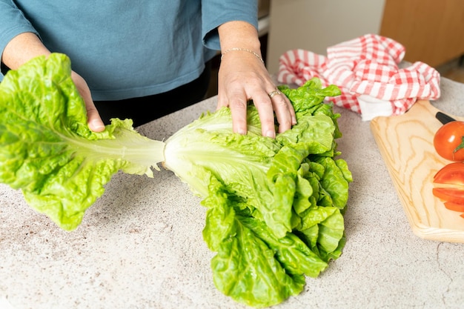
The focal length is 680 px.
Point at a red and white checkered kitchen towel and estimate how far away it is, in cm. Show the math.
Pixel: (365, 75)
Opposite edges: (280, 62), (439, 87)
Size in the image = √((439 - 280)² + (87 - 62)²) = 161 px
Physical size ≈ 29.9 cm
Distance from the camera = focal length × physical size / size in the image = 680 × 29.9 / 161 = 126.3 cm
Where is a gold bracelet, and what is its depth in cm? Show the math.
Pixel: (242, 50)
Opposite edges: (224, 50), (260, 55)
Size in the image = √((260 - 224)² + (55 - 50)²) = 36 px
Physical size ≈ 5.9 cm
Distance from the camera = focal length × physical size / size in the image = 680 × 5.9 / 36 = 111.4 cm
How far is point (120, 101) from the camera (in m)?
1.223
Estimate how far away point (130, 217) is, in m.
1.003
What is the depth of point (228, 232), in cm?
89.5
